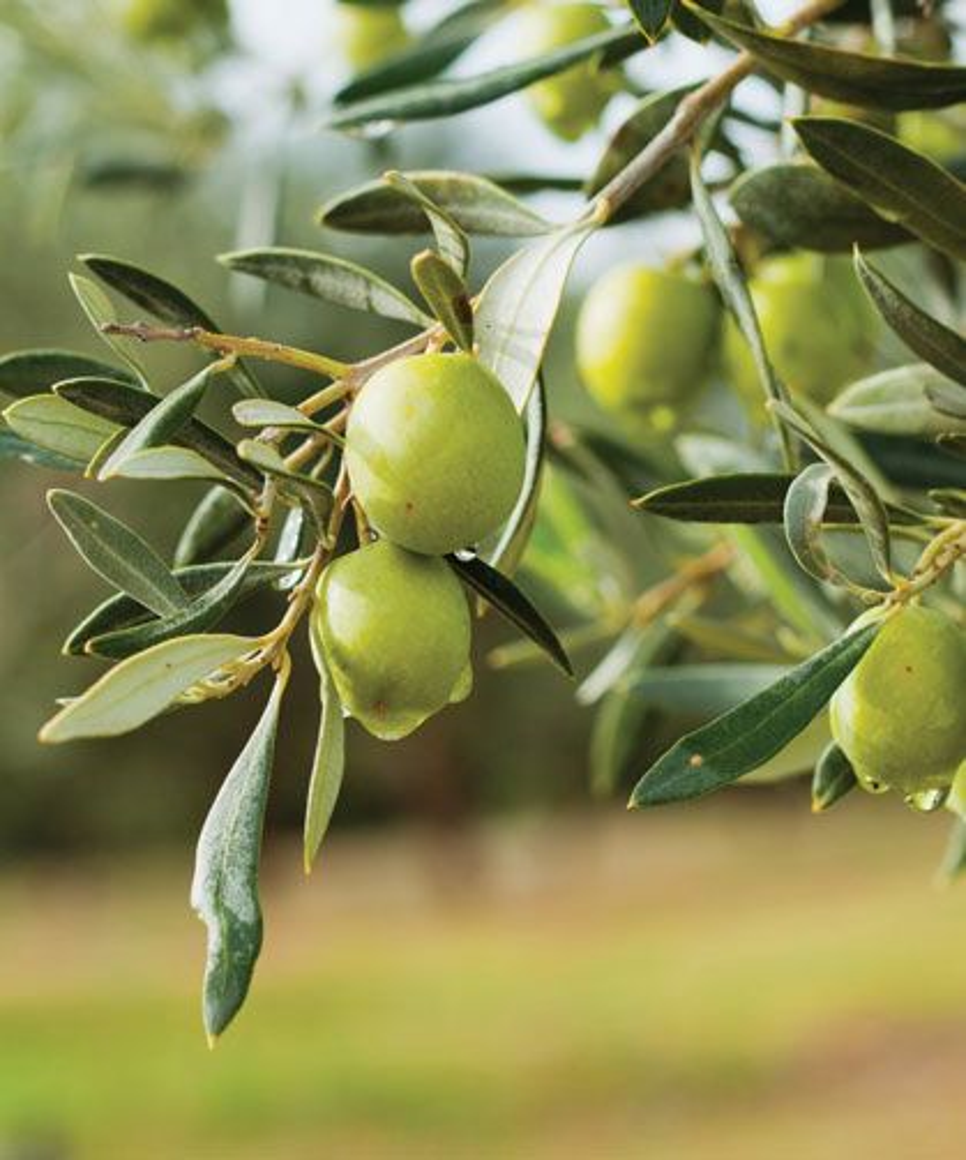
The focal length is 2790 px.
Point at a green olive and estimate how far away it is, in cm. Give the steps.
Position in the image: (434, 453)
Opposite edges: (425, 356), (446, 552)
Apparent span = √((446 − 425)² + (552 − 356)²) = 197 px
Actual span ≈ 2.3 cm
Depth = focal length × actual span ÷ apparent span = 2790 × 2.3 ÷ 197 = 32.6 cm
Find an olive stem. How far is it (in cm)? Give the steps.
Position in the image: (231, 347)
Opposite edges: (104, 324), (349, 367)
Apparent span = √((349 − 104)² + (367 − 324)²) = 249 px
Actual span ≈ 3.1 cm
Depth = focal length × actual span ÷ apparent span = 2790 × 3.1 ÷ 249 = 34.7 cm
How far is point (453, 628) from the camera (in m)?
0.34
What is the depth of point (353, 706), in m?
0.35
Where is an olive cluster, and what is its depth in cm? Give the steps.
Position in the image: (418, 520)
Opposite edges: (376, 732), (455, 353)
Apparent span = √((455 − 376)² + (732 − 353)²) = 387 px
Actual span ≈ 4.6 cm
Depth = focal length × actual span ÷ apparent span = 2790 × 4.6 ÷ 387 = 33.2 cm
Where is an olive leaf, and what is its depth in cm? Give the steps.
Position in the image: (234, 872)
Opposite edges: (210, 1038), (284, 674)
Apparent span = √((284 − 210)² + (1038 − 674)²) = 371 px
Actual span ≈ 4.5 cm
Depth = focal length × actual span ÷ apparent span = 2790 × 4.5 ÷ 371 = 33.8 cm
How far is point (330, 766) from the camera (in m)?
0.35
